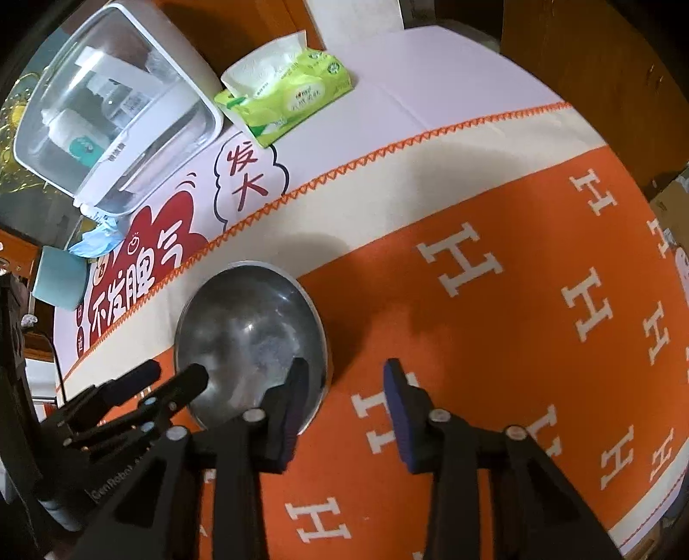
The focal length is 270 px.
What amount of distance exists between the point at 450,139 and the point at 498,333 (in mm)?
173

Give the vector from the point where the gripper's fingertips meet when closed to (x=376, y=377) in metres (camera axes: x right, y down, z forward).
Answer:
(0.020, 0.018, 0.040)

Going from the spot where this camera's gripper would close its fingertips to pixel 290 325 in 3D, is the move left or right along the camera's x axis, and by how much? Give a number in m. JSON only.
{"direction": "left", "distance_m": 0.034}

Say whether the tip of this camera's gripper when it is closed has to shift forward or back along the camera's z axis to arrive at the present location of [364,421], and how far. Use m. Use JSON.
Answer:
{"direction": "forward", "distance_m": 0.035}

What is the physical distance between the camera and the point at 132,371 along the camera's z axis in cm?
14.6

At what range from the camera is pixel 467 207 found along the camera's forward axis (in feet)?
0.586

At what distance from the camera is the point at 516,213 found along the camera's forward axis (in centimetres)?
16.7

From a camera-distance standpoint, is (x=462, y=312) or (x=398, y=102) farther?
(x=398, y=102)

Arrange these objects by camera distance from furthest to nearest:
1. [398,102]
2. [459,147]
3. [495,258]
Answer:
1. [398,102]
2. [459,147]
3. [495,258]

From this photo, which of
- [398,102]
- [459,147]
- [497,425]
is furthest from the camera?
[398,102]

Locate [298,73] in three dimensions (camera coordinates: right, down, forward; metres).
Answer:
(-0.049, -0.233, 0.198)

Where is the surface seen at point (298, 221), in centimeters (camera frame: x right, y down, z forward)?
(-4.0, -6.3, 21.2)

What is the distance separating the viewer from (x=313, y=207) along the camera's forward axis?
0.212 meters

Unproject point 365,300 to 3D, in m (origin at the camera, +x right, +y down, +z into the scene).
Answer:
(0.014, 0.003, 0.183)

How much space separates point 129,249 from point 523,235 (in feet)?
1.541

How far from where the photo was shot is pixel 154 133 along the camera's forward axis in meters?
0.206

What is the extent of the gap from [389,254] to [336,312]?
0.184 feet

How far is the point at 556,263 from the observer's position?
15.2cm

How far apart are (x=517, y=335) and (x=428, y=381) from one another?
7.1 centimetres

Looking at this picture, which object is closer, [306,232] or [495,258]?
[495,258]

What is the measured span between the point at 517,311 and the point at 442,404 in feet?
0.269

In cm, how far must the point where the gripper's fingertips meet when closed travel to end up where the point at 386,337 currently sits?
5.3

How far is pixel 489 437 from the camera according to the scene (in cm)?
6.7

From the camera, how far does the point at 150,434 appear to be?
0.251ft

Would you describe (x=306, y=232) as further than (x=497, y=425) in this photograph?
Yes

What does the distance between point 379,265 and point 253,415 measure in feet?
0.449

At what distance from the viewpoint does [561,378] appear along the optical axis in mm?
134
